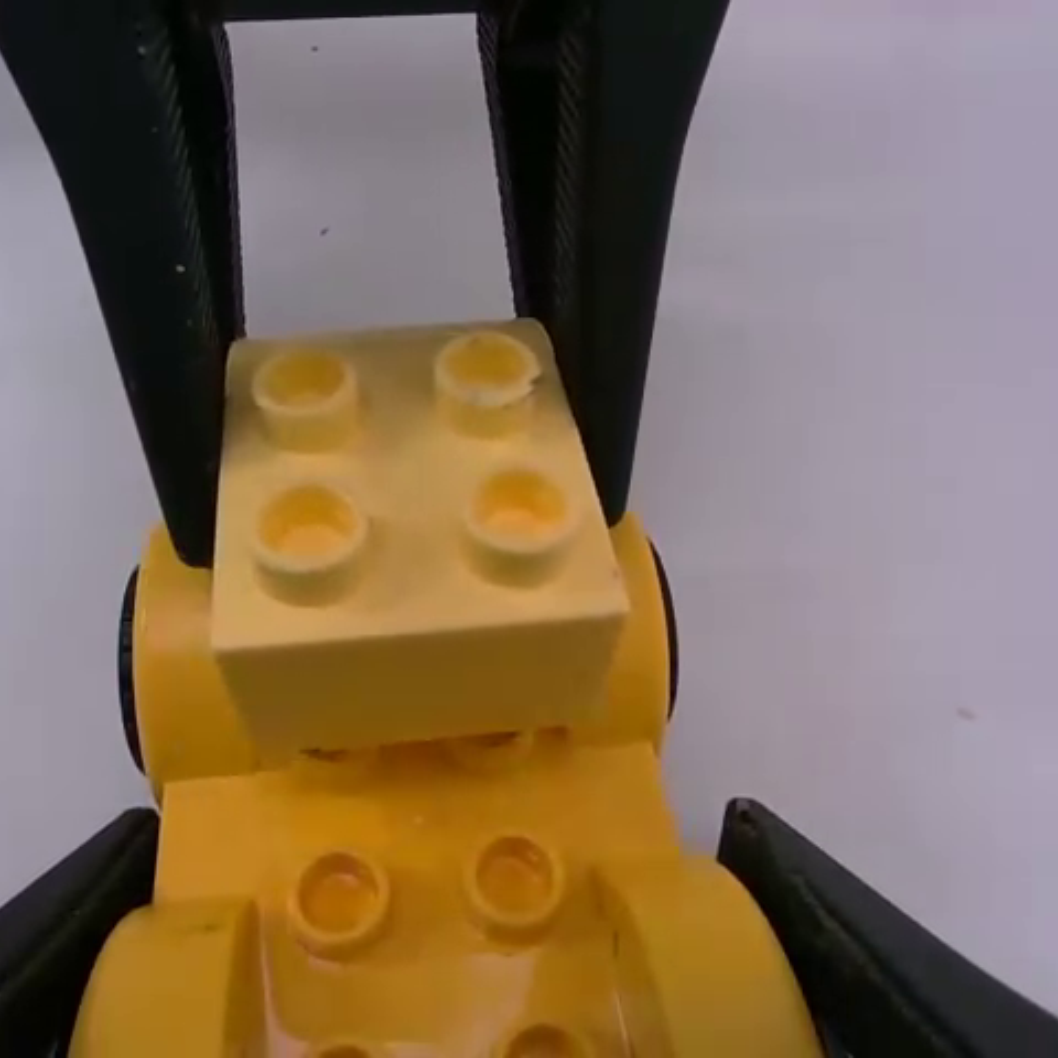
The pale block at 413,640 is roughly 0.03 m across.
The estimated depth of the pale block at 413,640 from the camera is 0.07 m.
